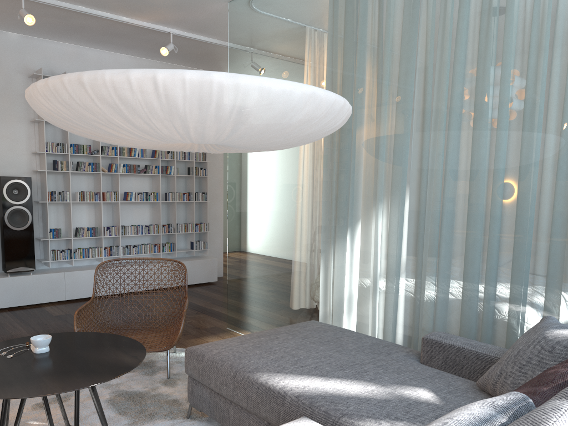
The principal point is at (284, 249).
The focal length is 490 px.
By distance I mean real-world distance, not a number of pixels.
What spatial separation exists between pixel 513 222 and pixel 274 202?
73.0 inches

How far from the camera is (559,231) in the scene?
7.33ft

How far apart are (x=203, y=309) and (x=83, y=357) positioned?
112 inches

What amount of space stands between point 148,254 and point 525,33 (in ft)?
16.3

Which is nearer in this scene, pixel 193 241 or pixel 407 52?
pixel 407 52

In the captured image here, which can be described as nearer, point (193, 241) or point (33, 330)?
point (33, 330)

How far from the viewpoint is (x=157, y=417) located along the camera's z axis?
2668mm

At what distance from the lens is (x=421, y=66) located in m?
2.72

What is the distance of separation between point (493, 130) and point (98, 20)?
12.6ft

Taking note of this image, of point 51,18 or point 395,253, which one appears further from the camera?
point 51,18

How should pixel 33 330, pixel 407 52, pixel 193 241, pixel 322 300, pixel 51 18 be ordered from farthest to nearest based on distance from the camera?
pixel 193 241, pixel 51 18, pixel 33 330, pixel 322 300, pixel 407 52

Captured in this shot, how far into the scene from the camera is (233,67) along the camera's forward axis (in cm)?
408

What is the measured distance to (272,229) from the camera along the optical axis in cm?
383

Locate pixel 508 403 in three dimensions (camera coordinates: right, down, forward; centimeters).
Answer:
(48, 33, 104)

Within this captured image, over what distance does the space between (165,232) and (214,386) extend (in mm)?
3972

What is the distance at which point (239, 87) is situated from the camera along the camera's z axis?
1.69m

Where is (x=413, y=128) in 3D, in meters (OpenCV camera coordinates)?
(0.74, -0.69, 2.79)

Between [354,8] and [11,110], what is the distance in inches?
151

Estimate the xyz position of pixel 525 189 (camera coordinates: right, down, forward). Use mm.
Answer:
(1149, -288, 2338)

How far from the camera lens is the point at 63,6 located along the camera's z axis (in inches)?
163

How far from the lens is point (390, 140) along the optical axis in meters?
2.92

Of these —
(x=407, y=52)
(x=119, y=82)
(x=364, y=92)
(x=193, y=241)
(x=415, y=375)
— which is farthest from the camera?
(x=193, y=241)

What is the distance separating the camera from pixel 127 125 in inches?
73.9
